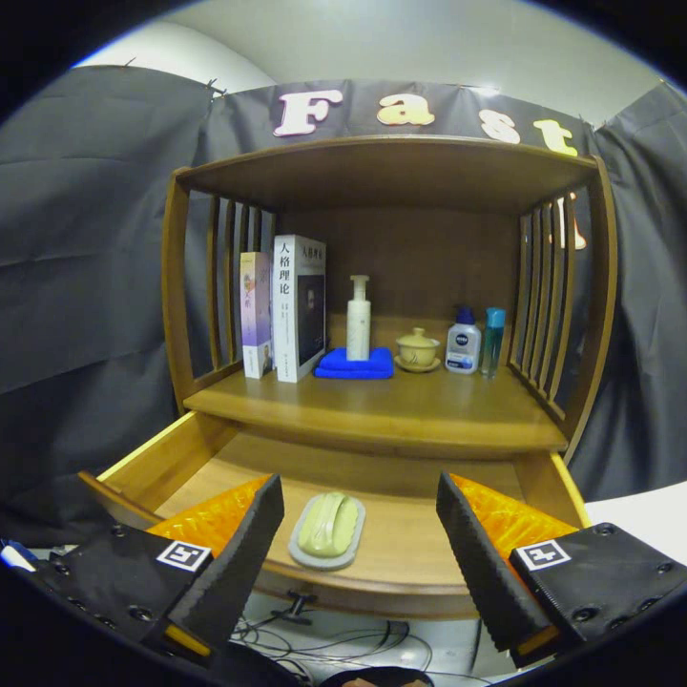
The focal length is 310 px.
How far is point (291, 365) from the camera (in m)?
0.493
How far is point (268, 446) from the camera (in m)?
0.467
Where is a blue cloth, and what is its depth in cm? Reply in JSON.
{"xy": [335, 368], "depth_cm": 52.5}
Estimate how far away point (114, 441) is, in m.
0.700
